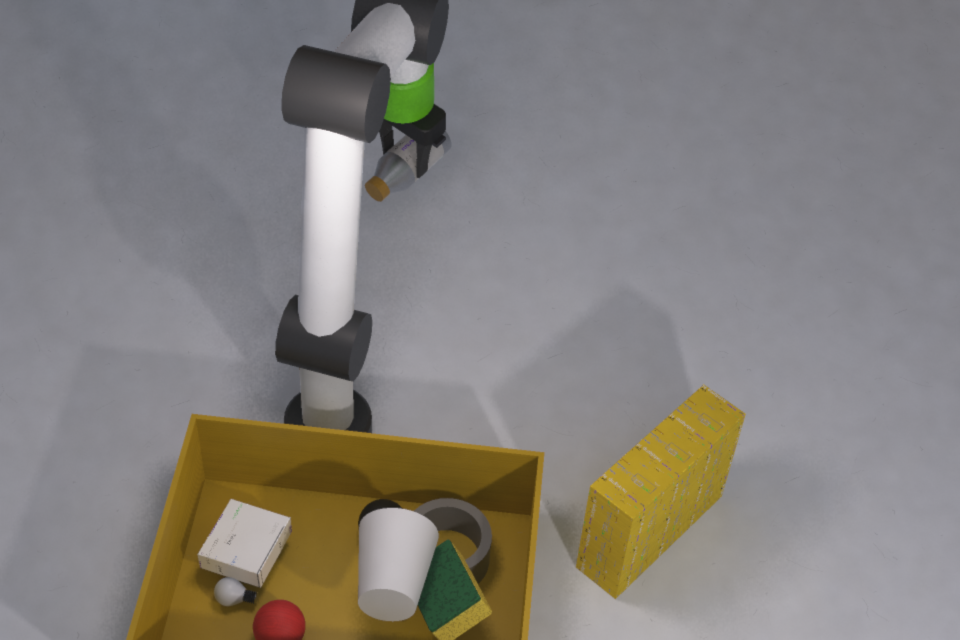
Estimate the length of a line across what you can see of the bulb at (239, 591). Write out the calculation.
Actual size ≈ 4.5 cm
Edges: (214, 591), (255, 591)
Size in pixels = 255 − 214 = 41 px
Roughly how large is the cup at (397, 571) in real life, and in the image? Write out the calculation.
Actual size ≈ 11.6 cm
Edges: (396, 620), (399, 508)
Size in pixels = √((399 − 396)² + (620 − 508)²) = 112 px
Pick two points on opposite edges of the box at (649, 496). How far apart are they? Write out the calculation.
Actual size ≈ 25.8 cm
Edges: (576, 567), (740, 410)
Size in pixels = √((740 − 576)² + (567 − 410)²) = 227 px
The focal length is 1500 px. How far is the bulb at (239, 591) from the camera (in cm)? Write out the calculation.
Distance = focal length × actual size ÷ size in pixels = 1500 × 4.5 ÷ 41 = 164.6 cm
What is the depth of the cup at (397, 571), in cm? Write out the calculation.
Distance = focal length × actual size ÷ size in pixels = 1500 × 11.6 ÷ 112 = 155.4 cm
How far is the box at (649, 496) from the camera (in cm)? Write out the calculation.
Distance = focal length × actual size ÷ size in pixels = 1500 × 25.8 ÷ 227 = 170.5 cm
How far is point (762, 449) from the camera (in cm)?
185.2
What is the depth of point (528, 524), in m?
1.759
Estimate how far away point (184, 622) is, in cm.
165.2
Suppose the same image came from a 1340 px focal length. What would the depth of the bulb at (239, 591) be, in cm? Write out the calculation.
Distance = focal length × actual size ÷ size in pixels = 1340 × 4.5 ÷ 41 = 147.1 cm
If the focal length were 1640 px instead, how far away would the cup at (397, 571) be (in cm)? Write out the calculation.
Distance = focal length × actual size ÷ size in pixels = 1640 × 11.6 ÷ 112 = 169.9 cm
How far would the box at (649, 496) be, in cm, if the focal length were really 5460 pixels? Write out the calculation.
Distance = focal length × actual size ÷ size in pixels = 5460 × 25.8 ÷ 227 = 620.6 cm
